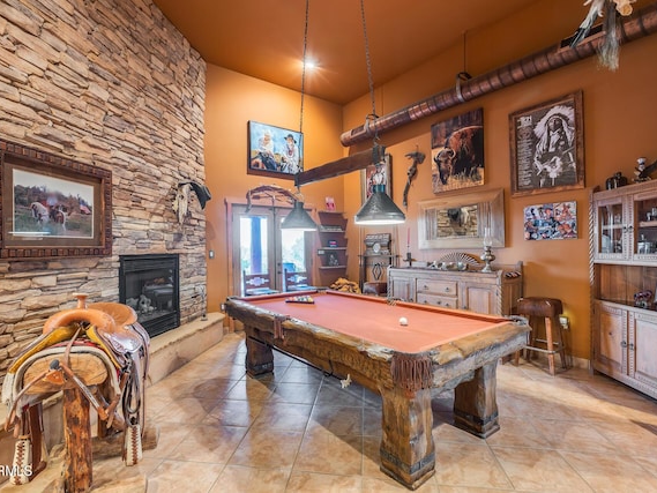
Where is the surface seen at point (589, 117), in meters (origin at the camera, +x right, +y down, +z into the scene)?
(2.96, -1.47, 3.58)

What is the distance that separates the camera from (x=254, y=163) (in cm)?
561

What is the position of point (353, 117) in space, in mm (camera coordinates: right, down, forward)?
(538, -2794, 6651)

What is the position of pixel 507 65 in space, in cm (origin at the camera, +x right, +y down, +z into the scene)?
(226, -230, 397)

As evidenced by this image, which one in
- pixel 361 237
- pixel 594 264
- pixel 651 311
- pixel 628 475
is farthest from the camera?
pixel 361 237

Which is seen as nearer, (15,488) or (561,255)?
(15,488)

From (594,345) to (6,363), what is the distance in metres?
5.35

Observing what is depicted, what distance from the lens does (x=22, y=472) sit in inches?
58.7

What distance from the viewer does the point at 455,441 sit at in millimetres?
2301

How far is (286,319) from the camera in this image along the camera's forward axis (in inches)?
97.5

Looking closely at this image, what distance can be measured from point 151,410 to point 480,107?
17.9 ft

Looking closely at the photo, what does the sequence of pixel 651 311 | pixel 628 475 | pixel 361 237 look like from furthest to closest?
pixel 361 237, pixel 651 311, pixel 628 475

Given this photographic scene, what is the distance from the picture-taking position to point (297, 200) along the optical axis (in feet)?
12.9

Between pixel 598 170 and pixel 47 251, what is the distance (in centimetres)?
549

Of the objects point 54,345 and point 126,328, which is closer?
point 54,345

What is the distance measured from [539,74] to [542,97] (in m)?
0.27

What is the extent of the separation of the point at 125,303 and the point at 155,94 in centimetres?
259

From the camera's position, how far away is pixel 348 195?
682 cm

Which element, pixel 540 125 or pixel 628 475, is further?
pixel 540 125

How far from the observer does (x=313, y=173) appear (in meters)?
3.50

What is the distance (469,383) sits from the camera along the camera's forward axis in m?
2.45

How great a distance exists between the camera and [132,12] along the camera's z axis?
11.2ft

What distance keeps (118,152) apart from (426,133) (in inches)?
177
